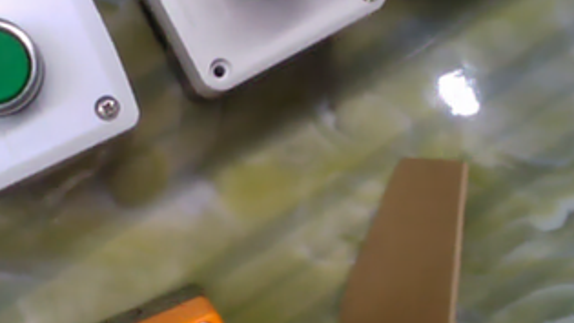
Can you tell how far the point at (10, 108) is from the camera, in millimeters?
244 millimeters

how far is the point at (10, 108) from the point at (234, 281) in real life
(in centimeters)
13.5 centimeters

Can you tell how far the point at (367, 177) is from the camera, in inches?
14.0 inches

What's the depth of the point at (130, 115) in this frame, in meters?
0.264 meters

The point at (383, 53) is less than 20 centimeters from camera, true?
No

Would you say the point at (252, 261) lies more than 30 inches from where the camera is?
No

